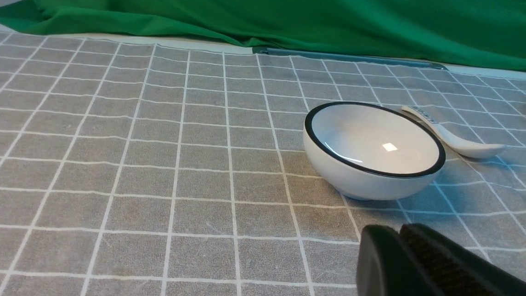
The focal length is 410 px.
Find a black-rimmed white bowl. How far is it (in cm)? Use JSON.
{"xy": [374, 150], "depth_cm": 37.5}
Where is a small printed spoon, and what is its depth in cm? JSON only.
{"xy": [457, 138], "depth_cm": 44.9}
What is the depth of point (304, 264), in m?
0.291
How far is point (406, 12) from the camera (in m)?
0.613
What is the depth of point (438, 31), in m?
0.631
